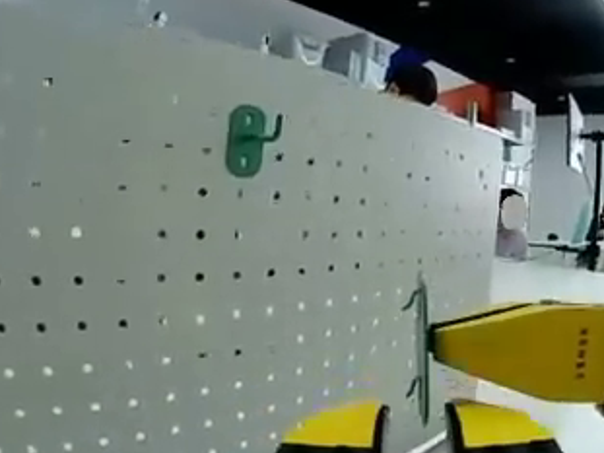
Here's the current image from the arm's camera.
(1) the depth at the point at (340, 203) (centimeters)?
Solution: 30.4 cm
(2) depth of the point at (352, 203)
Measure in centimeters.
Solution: 30.9 cm
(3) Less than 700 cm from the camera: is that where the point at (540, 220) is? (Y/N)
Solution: Y
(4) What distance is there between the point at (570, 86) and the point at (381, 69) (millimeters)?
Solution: 3049 mm
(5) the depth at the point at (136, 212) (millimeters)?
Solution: 221 mm
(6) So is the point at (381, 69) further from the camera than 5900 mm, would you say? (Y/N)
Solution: N
